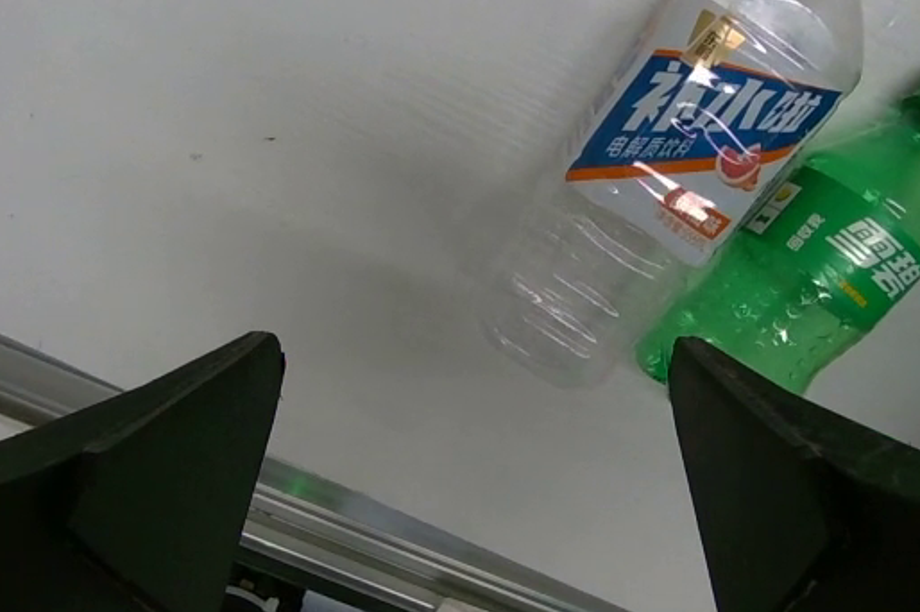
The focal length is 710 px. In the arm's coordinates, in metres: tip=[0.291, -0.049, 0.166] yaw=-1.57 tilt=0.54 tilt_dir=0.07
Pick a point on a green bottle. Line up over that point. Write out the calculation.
Green bottle: pixel (851, 233)
Where the gripper would land: (503, 185)
Gap right in the picture ≈ 0.120 m
Gap up in the picture ≈ -0.002 m
Picture right, in the arm's axes = (cos(yaw), sin(yaw)) = (cos(-1.57), sin(-1.57)) = (0.001, -1.000)
Picture up, in the arm's axes = (-sin(yaw), cos(yaw)) = (1.000, 0.001)
Move = gap right × picture right + gap up × picture up = 0.120 × (0.001, -1.000) + (-0.002) × (1.000, 0.001) = (-0.002, -0.120) m
New position = tip + move = (0.291, -0.049) + (-0.002, -0.120) = (0.289, -0.169) m
Length of the move = √((-0.002)² + (-0.120)²) = 0.120 m
Lined up to begin with (within 0.02 m)? 0.120 ≥ 0.02, so no
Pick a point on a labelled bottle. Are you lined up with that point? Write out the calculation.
Labelled bottle: pixel (747, 59)
Where the gripper would land: (503, 185)
Gap right in the picture ≈ 0.077 m
Gap up in the picture ≈ 0.054 m
Picture right, in the arm's axes = (cos(yaw), sin(yaw)) = (cos(-1.57), sin(-1.57)) = (0.001, -1.000)
Picture up, in the arm's axes = (-sin(yaw), cos(yaw)) = (1.000, 0.001)
Move = gap right × picture right + gap up × picture up = 0.077 × (0.001, -1.000) + 0.054 × (1.000, 0.001) = (0.054, -0.077) m
New position = tip + move = (0.291, -0.049) + (0.054, -0.077) = (0.345, -0.126) m
Length of the move = √(0.054² + (-0.077)²) = 0.094 m
Lined up (within 0.02 m)? 0.094 ≥ 0.02, so no
